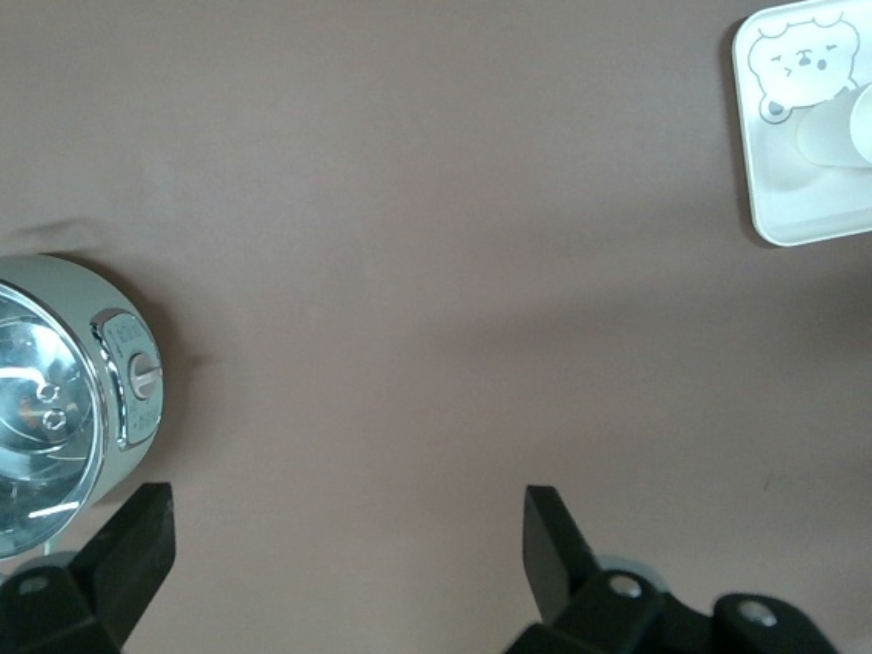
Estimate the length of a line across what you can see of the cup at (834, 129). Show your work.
True size ~ 5.8 cm
Endpoints: (834, 99), (834, 166)
Apparent size = 166 - 99 = 67 px
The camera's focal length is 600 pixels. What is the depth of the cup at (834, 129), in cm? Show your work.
Distance from the camera = focal length * true size / apparent size = 600 * 5.8 / 67 = 51.9 cm
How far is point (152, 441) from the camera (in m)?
0.568
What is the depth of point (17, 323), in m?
0.529
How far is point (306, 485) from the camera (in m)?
0.613
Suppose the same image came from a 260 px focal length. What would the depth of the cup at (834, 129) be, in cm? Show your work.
Distance from the camera = focal length * true size / apparent size = 260 * 5.8 / 67 = 22.5 cm
